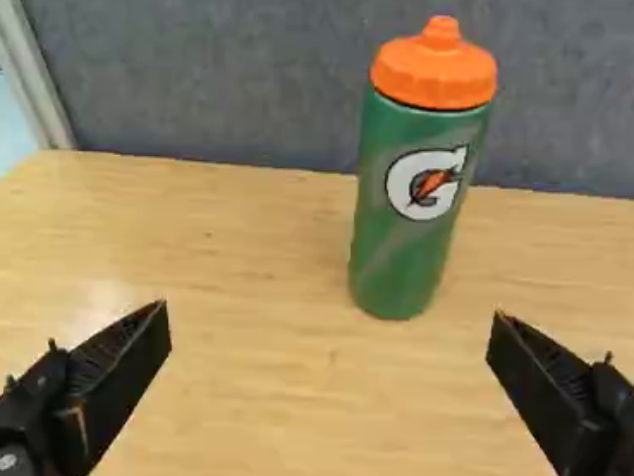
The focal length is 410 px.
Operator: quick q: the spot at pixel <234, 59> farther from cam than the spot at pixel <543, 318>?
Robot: yes
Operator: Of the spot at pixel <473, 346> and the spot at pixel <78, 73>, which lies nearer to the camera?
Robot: the spot at pixel <473, 346>
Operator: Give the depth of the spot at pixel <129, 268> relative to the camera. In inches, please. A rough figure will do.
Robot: 15 in
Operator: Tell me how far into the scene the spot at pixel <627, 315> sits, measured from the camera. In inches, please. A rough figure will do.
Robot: 13 in
